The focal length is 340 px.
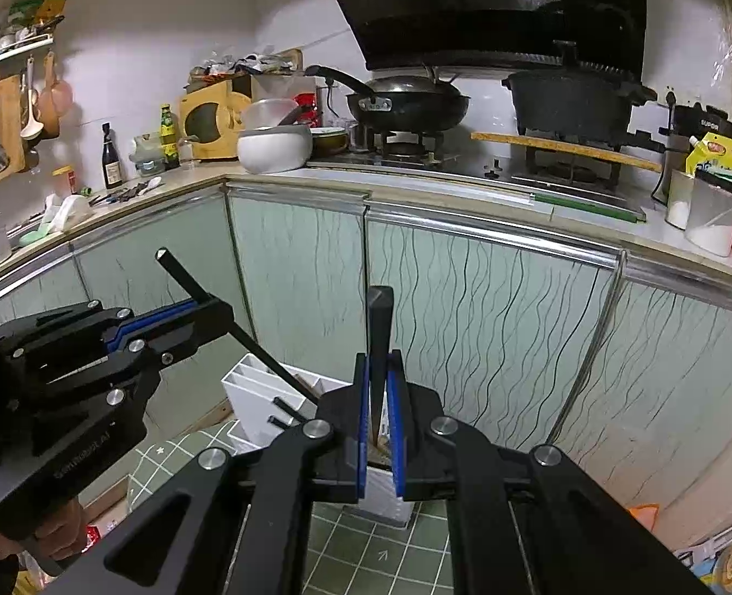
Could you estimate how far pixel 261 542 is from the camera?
0.047 metres

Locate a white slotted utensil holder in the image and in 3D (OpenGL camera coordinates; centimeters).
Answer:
(263,399), at (-10.9, -10.9, -33.7)

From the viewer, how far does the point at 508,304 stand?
520 mm

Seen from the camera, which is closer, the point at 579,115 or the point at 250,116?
the point at 579,115

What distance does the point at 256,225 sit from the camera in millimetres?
801

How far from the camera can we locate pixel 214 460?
0.067 m

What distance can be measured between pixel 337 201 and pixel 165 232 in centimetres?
44.9

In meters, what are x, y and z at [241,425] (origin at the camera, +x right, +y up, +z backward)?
(-0.162, -0.168, -0.393)

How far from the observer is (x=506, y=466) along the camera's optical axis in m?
0.070

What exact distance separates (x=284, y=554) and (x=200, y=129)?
130.5 centimetres

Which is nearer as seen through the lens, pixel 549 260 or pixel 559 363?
pixel 549 260

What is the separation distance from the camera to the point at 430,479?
69 millimetres

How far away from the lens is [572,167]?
21.01 inches

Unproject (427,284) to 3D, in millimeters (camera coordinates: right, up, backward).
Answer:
(111, 24, -597)

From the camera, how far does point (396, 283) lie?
636 mm

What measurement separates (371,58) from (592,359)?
1.088 metres

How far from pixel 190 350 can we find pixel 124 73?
1.359 metres

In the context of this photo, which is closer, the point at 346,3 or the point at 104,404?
the point at 104,404
